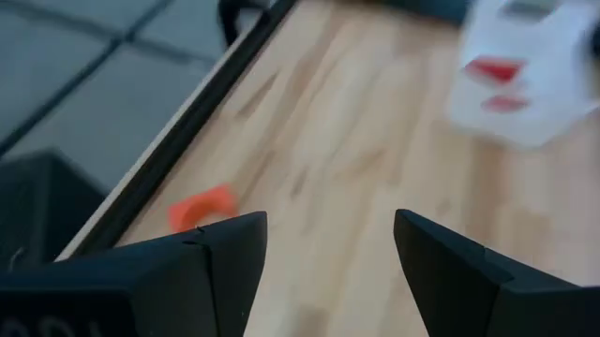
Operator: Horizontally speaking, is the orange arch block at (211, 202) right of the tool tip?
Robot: no
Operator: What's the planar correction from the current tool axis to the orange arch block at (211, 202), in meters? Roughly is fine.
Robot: left by 0.11, down by 0.08
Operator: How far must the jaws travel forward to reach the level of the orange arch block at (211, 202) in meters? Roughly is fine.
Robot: 0.19
